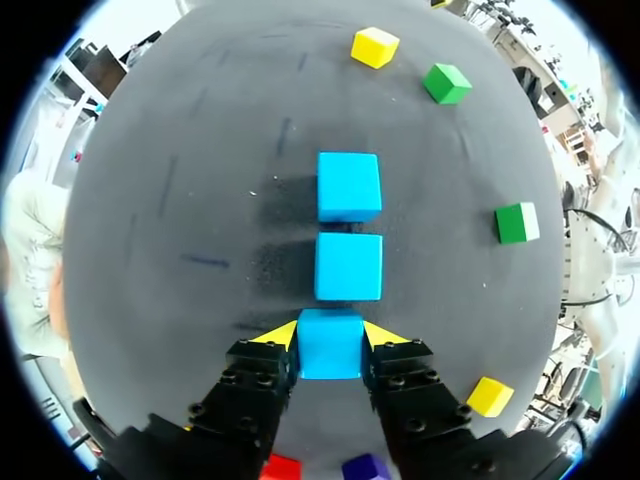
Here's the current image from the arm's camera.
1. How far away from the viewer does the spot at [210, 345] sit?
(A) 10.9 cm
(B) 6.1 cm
A
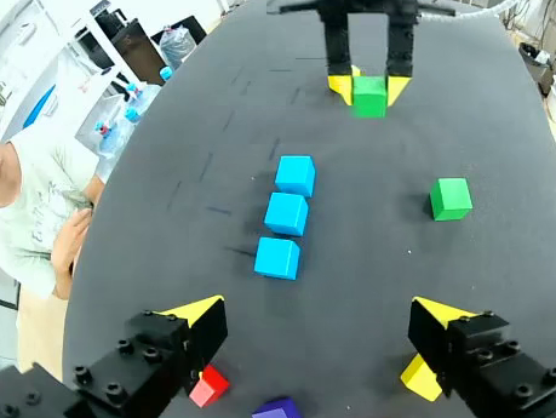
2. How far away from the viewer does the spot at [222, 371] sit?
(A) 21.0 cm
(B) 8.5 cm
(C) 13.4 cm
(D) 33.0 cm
A
